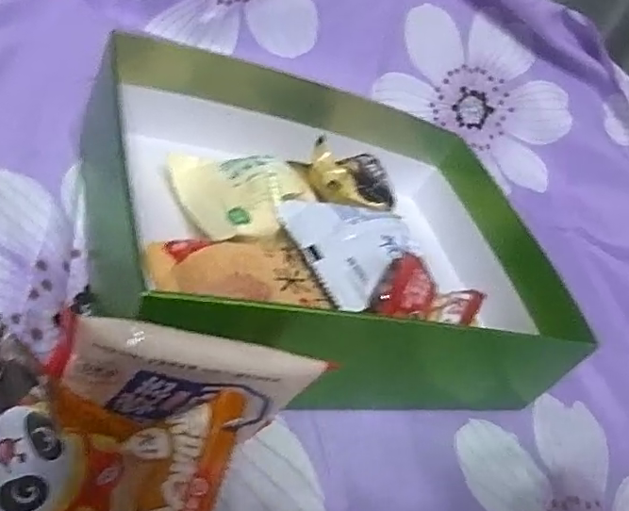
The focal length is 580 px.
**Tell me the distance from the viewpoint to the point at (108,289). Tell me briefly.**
The camera sees the point at (108,289) at a depth of 21 cm.

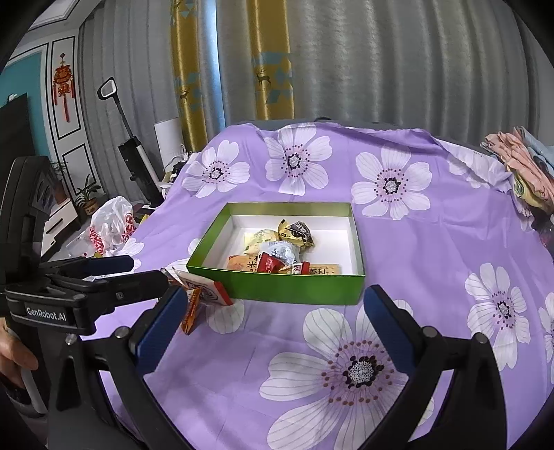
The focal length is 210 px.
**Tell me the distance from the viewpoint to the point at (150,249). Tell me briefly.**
The camera sees the point at (150,249) at a depth of 44 cm.

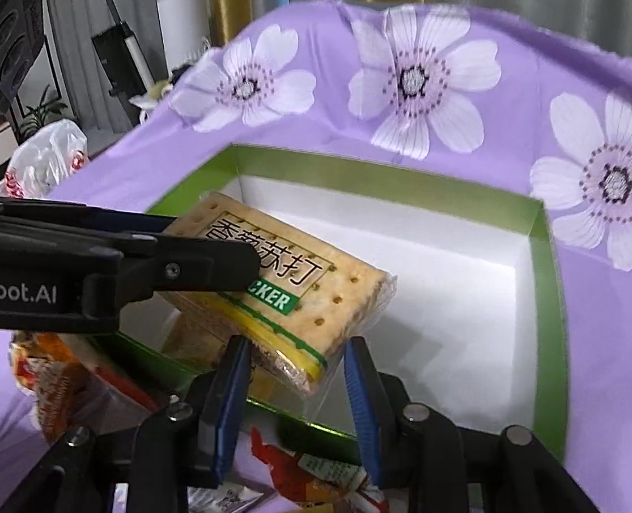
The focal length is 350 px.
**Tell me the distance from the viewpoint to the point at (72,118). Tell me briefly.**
The camera sees the point at (72,118) at a depth of 180 cm.

